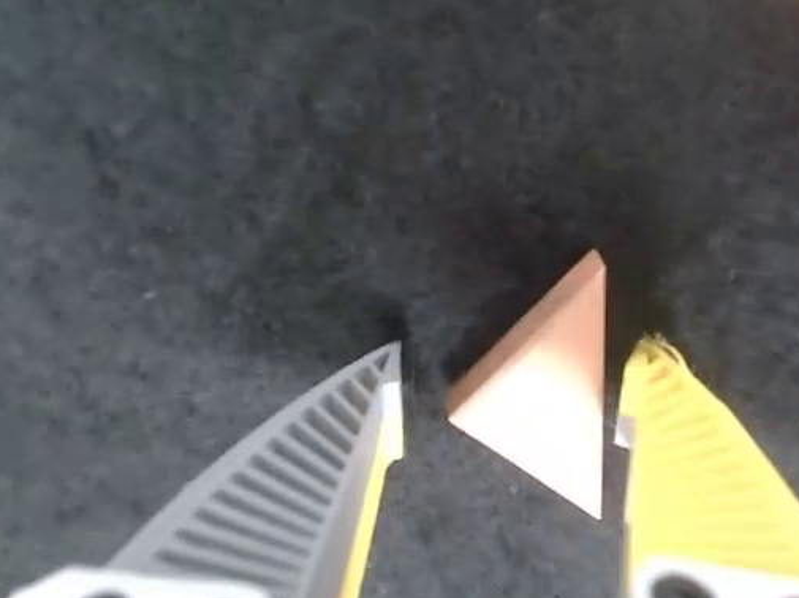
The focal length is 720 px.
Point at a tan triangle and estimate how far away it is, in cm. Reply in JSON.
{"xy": [543, 391], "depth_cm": 11.4}
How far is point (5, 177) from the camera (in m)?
0.104
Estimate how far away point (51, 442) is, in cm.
12.4
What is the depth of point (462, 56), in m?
0.098
